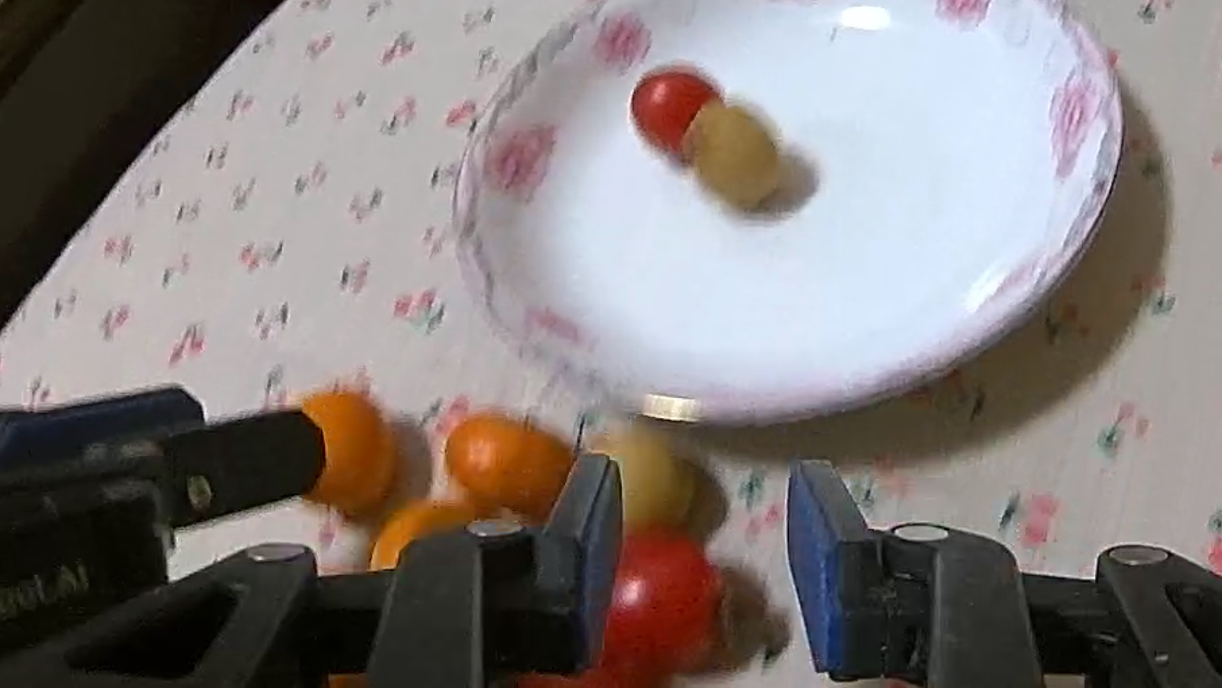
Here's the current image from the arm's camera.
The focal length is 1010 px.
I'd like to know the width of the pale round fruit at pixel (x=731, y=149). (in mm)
31 millimeters
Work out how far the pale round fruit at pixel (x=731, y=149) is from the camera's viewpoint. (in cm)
27.9 centimeters
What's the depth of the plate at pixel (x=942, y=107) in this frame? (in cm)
29.6 centimeters
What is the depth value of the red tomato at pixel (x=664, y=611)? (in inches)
8.1 inches
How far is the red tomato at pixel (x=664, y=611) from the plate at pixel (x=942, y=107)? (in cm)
17.1 centimeters
